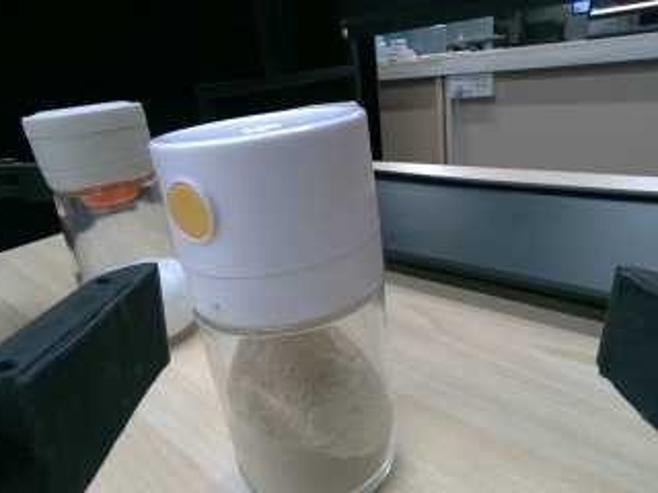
> How much larger is the depth of the surface at (537, 206) than that of the surface at (305, 194)?
28.9 centimeters
> I want the depth gap: how far behind the surface at (249, 403) is the surface at (449, 118)?
144.4 centimeters
> Tell me the distance from the viewpoint to the surface at (358, 415).
13.5 centimeters
> If I'm looking through this camera, how far away is the surface at (547, 393)?
18.9 centimeters
> What is the depth value of the surface at (225, 300)?
11.8 centimeters
> What's the spatial distance between the surface at (537, 206) and the surface at (547, 393)?
24.7 centimeters
> Quick check: how far is the surface at (358, 415) from the surface at (449, 118)?
158.3 centimeters
